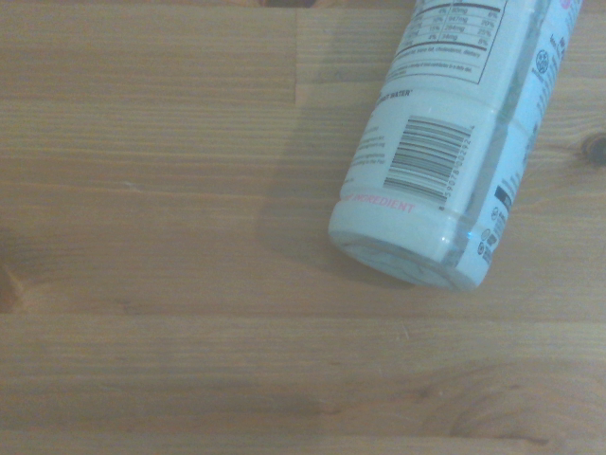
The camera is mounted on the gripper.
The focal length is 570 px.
Q1. How distant is the wooden bench at x=152, y=238 from pixel x=129, y=103 (inches)? Roughly is fine.
A1. about 2 inches

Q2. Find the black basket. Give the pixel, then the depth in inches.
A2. not found

